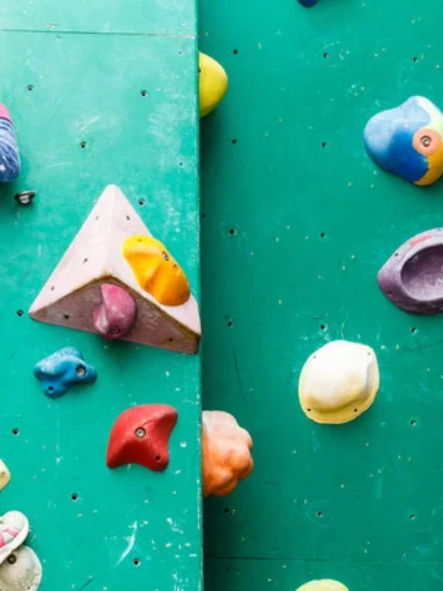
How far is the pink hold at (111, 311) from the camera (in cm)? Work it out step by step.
Edges: (113, 283), (113, 339)
Actual span ≈ 12.8 cm
Span in the image = 339 - 283 = 56 px
Focal length ≈ 1120 px
Distance = focal length × actual span / span in the image = 1120 × 12.8 / 56 = 256.0 cm
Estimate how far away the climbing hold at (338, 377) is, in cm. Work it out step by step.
Edges: (338, 340), (338, 424)
Actual span ≈ 22.5 cm
Span in the image = 424 - 340 = 84 px
Distance = focal length × actual span / span in the image = 1120 × 22.5 / 84 = 300.0 cm
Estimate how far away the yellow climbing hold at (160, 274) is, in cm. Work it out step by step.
Edges: (129, 236), (181, 304)
Actual span ≈ 19.8 cm
Span in the image = √((181 - 129)² + (304 - 236)²) = 86 px
Distance = focal length × actual span / span in the image = 1120 × 19.8 / 86 = 257.9 cm
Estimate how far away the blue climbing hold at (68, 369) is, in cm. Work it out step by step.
Edges: (45, 393), (93, 366)
Actual span ≈ 12.9 cm
Span in the image = √((93 - 45)² + (393 - 366)²) = 55 px
Distance = focal length × actual span / span in the image = 1120 × 12.9 / 55 = 262.7 cm
